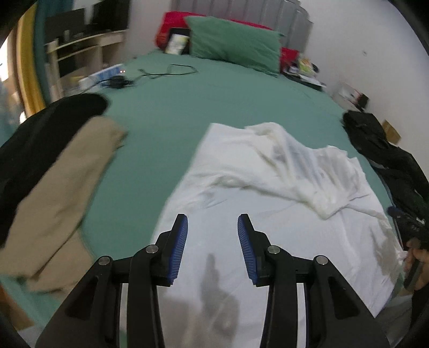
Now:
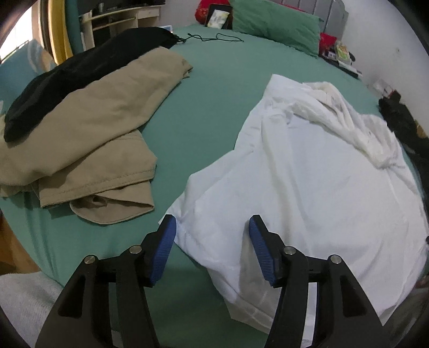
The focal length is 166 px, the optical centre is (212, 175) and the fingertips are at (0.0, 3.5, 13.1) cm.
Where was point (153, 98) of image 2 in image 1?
[85, 190]
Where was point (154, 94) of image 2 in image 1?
[85, 186]
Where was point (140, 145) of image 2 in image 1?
[79, 247]
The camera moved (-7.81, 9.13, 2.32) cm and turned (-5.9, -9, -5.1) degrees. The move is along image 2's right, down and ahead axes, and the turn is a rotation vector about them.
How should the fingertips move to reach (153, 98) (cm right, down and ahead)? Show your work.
Same point in image 1: (85, 190)
Lens distortion: too large to triangulate
Depth ~ 20.4 cm
Right of the camera ~ -8.2 cm
Down from the camera ~ -10.8 cm
Offset = (right, down, depth) - fingertips = (-8.2, -10.8, 20.4) - (0.0, 3.5, 13.1) = (-8.2, -14.3, 7.3) cm
Between the fingers? no
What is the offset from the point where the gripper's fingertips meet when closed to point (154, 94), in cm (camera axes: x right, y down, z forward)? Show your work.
Same point in image 1: (85, 186)
Lens distortion: too large to triangulate
Depth ~ 20.3 cm
Right of the camera ~ -8.1 cm
Down from the camera ~ -11.4 cm
Offset = (right, down, depth) - fingertips = (-8.1, -11.4, 20.3) - (0.0, 3.5, 13.1) = (-8.1, -14.9, 7.2) cm
Between the fingers? no
